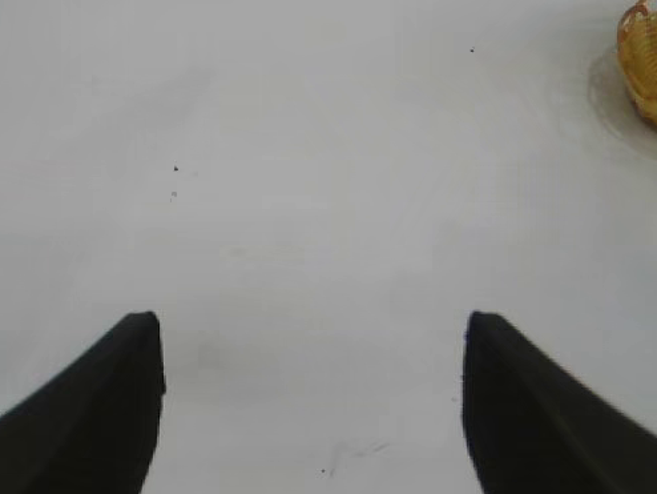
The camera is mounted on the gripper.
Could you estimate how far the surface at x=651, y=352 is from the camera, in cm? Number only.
35.4
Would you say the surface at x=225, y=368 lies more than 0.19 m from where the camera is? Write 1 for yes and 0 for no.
1
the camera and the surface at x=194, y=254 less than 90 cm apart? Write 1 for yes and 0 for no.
1
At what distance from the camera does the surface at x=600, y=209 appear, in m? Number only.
0.401
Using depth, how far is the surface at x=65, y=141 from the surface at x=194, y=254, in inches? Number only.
4.7
